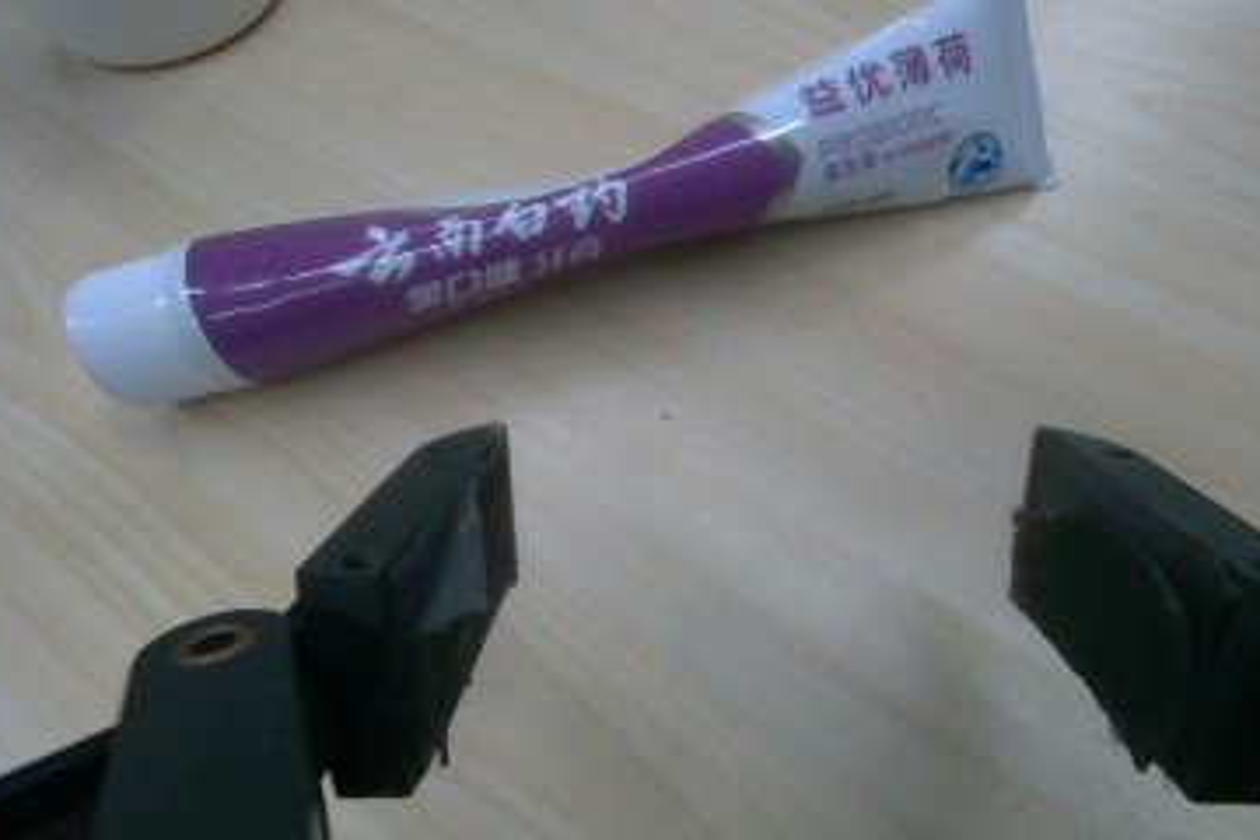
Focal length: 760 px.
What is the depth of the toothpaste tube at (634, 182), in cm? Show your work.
True span ≈ 19.4 cm
Endpoints: (68, 324), (1032, 83)
Span in the image = √((1032 - 68)² + (324 - 83)²) = 994 px
Depth = focal length · true span / span in the image = 760 · 19.4 / 994 = 14.8 cm
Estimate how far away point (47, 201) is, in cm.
19.5
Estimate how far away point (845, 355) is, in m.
0.154
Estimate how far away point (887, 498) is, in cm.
13.9
